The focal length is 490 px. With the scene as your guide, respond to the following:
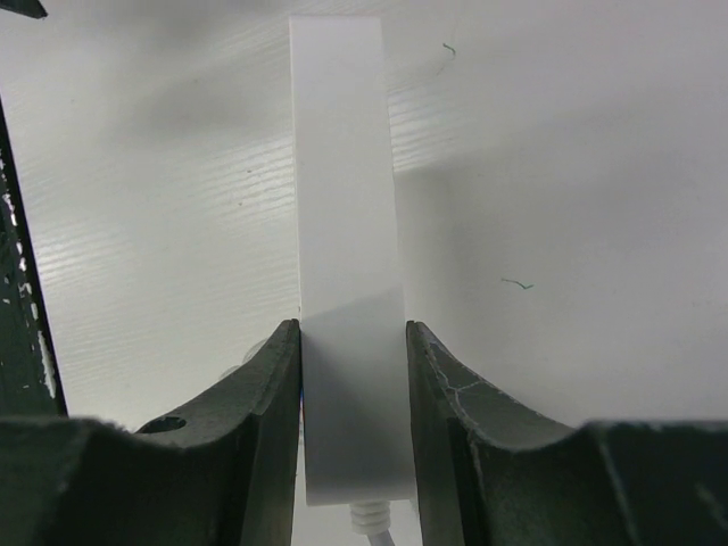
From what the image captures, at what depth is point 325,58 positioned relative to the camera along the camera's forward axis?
0.515 feet

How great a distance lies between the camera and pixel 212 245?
0.308m

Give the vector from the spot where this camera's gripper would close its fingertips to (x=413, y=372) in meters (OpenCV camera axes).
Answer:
(0.016, 0.009, -0.018)

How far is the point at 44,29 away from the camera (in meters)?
0.339

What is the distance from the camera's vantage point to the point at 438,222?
0.276m

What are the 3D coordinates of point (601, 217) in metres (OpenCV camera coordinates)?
(0.124, -0.029, 0.257)

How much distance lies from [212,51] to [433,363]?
0.281 metres

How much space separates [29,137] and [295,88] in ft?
0.942

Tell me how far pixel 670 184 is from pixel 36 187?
1.298 feet

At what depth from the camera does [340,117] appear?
6.02 inches

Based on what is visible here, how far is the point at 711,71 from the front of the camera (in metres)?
0.246

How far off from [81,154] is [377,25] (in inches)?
10.26

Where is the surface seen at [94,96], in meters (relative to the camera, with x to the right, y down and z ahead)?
(-0.182, -0.120, 0.330)

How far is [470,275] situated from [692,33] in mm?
165

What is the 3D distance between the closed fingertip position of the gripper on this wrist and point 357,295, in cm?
1.4

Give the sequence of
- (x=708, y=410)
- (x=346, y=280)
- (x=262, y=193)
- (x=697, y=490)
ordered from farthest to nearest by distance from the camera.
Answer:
(x=262, y=193), (x=708, y=410), (x=346, y=280), (x=697, y=490)

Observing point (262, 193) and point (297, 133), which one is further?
point (262, 193)

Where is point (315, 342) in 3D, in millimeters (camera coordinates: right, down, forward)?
(-13, 20, 137)

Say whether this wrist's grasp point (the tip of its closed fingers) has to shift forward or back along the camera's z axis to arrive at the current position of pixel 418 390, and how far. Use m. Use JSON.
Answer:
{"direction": "back", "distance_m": 0.030}

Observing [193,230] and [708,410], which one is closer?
[708,410]

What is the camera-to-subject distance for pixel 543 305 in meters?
0.264

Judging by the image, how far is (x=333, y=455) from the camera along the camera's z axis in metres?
0.132

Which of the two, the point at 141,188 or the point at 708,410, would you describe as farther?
the point at 141,188

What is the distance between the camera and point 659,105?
0.824 feet

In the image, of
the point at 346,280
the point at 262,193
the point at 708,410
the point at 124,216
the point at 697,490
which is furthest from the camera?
the point at 124,216

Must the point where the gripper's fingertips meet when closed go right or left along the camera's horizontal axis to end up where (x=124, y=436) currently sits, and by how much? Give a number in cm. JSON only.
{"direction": "left", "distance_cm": 1.8}

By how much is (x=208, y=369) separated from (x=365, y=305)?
20.1 centimetres
